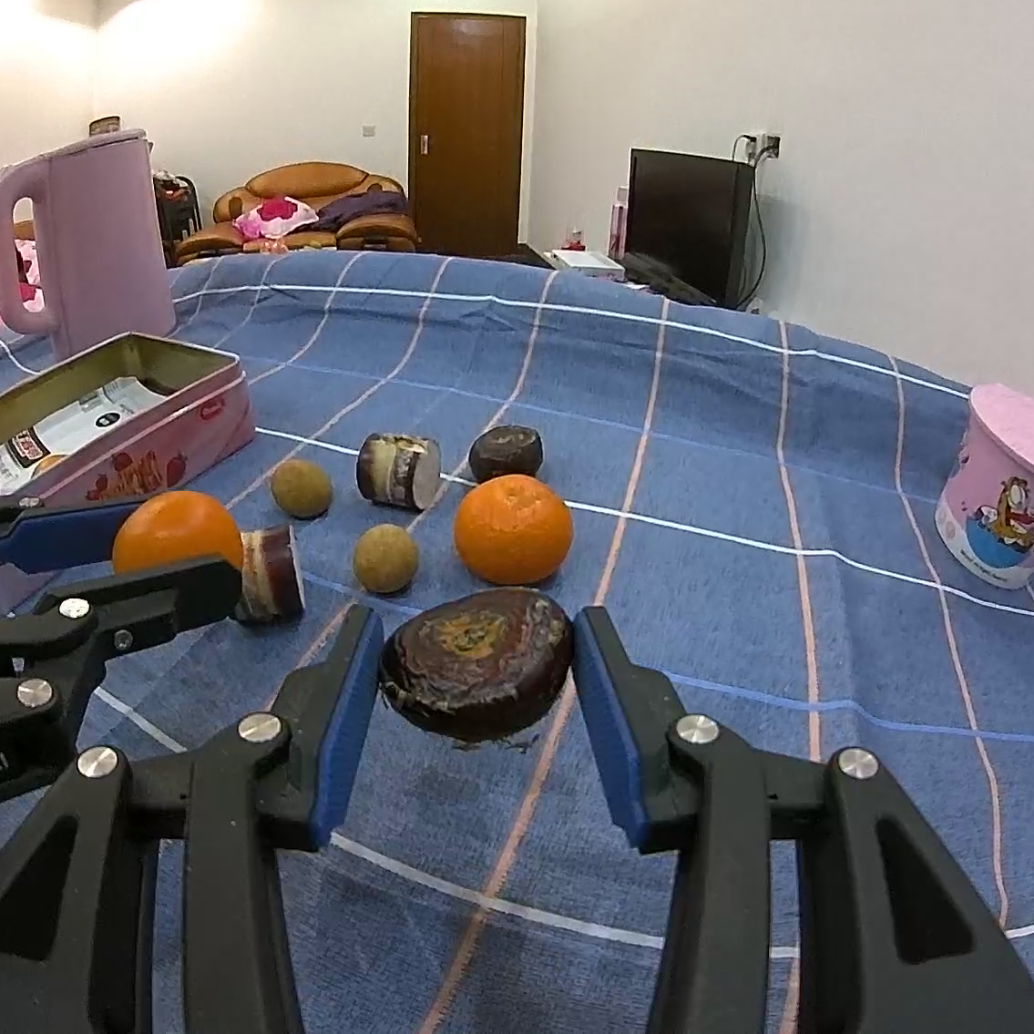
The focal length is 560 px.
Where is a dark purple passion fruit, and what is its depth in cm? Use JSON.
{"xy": [476, 663], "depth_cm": 10.6}
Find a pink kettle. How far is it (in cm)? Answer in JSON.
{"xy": [85, 242], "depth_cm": 38.1}
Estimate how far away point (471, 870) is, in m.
0.12
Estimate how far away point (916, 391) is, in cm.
29.3
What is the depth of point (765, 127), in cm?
126.3
